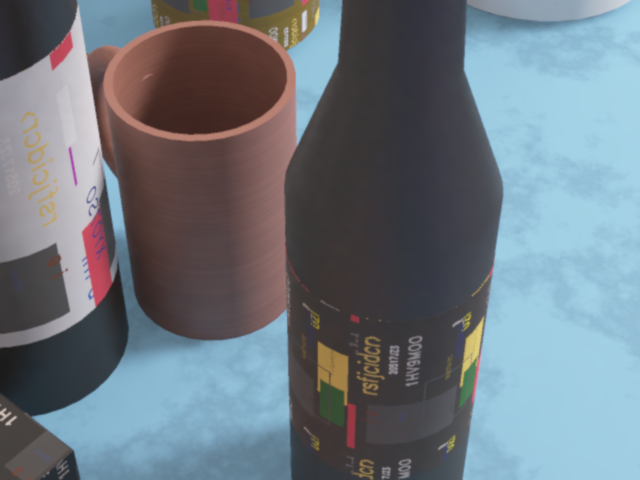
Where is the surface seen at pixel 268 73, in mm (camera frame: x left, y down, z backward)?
(19, -60, -467)

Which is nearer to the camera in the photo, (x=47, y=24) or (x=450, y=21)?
(x=450, y=21)

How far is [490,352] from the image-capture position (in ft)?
1.605

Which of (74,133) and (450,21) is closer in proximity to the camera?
(450,21)

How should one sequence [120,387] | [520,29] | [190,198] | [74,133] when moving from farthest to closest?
[520,29] → [120,387] → [190,198] → [74,133]

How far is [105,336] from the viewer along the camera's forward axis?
46.6cm

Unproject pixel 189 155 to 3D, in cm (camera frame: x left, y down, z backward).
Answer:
(4.3, -2.8, -42.5)

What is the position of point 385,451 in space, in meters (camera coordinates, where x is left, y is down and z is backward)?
(-0.020, 0.064, -0.391)

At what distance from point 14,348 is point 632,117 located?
301 millimetres

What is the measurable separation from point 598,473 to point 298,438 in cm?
11.2

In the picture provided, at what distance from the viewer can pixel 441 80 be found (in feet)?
1.021

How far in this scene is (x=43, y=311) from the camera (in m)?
0.432

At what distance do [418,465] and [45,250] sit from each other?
0.450ft

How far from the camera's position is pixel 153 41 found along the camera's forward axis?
46.2 centimetres

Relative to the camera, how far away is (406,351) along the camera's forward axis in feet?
1.173

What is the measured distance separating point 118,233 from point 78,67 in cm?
15.0

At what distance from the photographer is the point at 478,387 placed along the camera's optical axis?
0.477 m

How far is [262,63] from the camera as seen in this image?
0.467 meters

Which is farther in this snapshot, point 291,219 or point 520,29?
point 520,29

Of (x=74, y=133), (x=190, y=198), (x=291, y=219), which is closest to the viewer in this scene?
(x=291, y=219)

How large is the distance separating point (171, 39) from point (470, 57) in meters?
0.197

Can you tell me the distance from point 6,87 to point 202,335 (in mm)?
154

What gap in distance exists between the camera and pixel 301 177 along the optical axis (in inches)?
13.38
